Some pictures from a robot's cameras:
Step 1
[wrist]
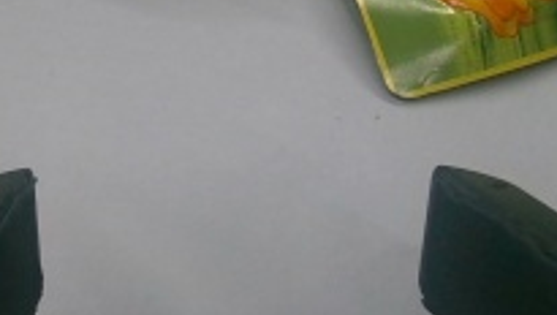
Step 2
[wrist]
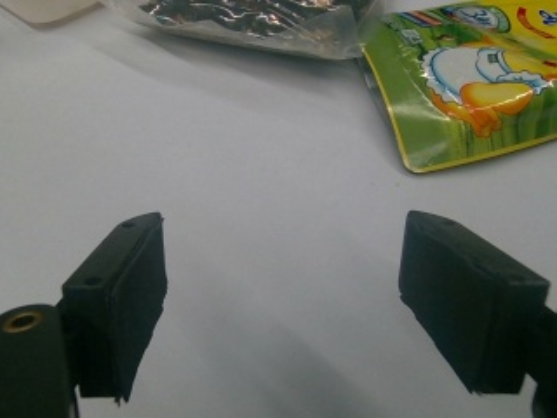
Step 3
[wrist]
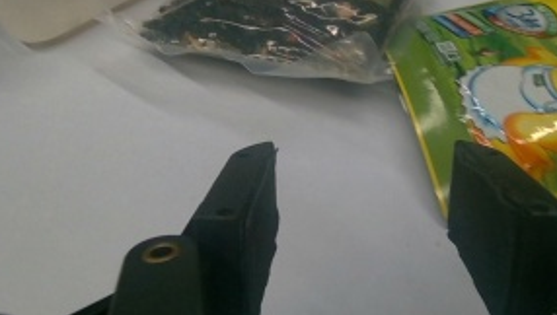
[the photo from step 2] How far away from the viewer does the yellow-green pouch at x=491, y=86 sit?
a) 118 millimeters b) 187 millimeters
b
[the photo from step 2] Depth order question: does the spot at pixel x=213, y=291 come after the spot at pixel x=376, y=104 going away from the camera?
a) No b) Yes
a
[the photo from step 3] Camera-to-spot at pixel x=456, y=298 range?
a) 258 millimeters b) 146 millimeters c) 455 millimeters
b
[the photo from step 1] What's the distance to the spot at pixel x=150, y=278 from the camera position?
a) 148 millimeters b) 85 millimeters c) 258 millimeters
a
